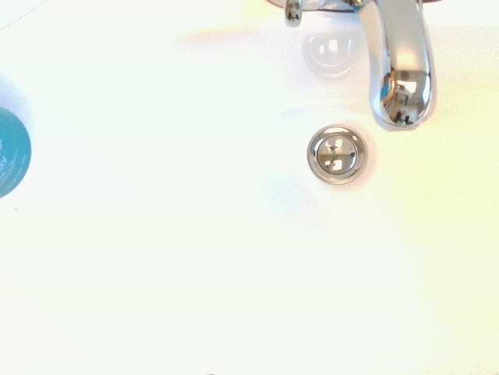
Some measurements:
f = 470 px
* **the drain at pixel (337,155) width:** 5.4 centimetres
* **estimated depth of the drain at pixel (337,155):** 44.6 centimetres
